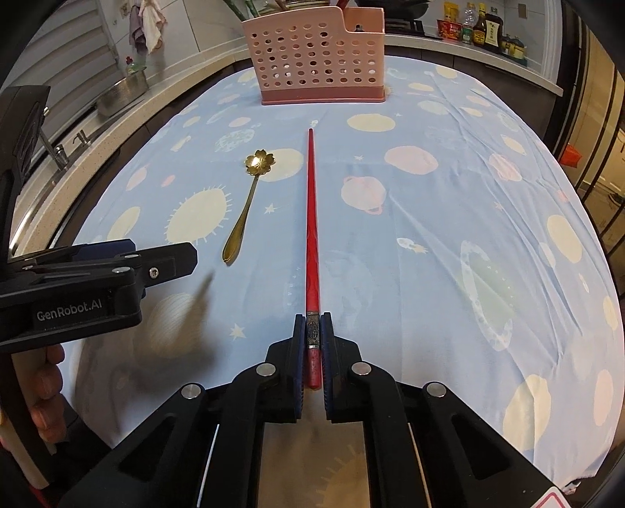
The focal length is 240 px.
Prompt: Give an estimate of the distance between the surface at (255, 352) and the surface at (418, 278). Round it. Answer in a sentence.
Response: The surface at (255, 352) and the surface at (418, 278) sit about 10 centimeters from each other.

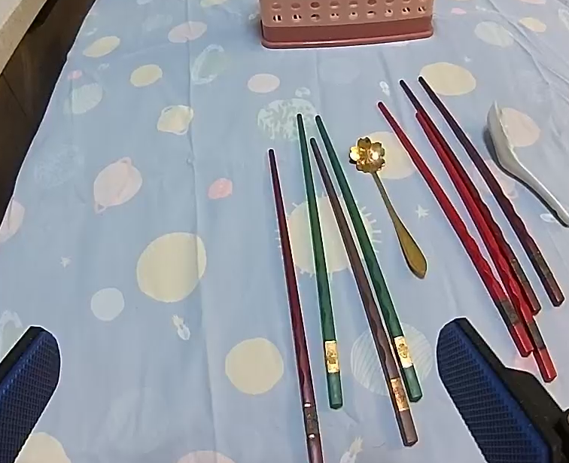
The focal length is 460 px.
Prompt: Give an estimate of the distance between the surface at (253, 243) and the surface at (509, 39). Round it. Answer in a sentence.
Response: The surface at (253, 243) and the surface at (509, 39) sit about 37 centimeters from each other.

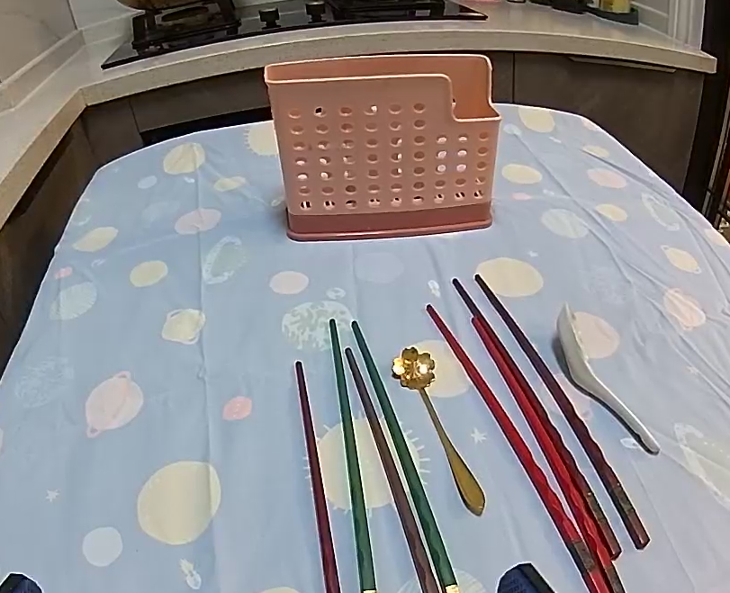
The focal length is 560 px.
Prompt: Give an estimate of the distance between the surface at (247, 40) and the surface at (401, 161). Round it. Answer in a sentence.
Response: The surface at (247, 40) and the surface at (401, 161) sit about 66 centimeters from each other.

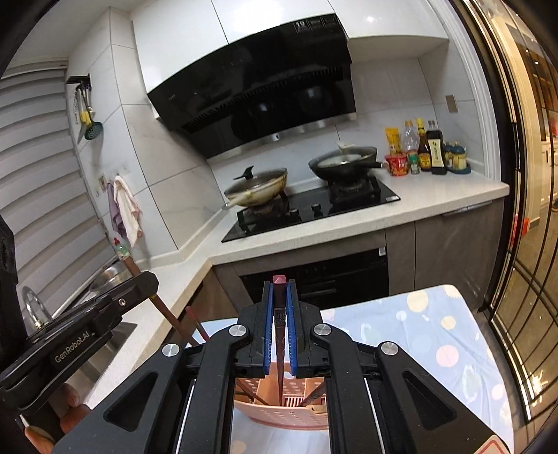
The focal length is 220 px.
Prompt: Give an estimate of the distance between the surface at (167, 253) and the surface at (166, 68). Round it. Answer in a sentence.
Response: The surface at (167, 253) and the surface at (166, 68) sit about 87 centimeters from each other.

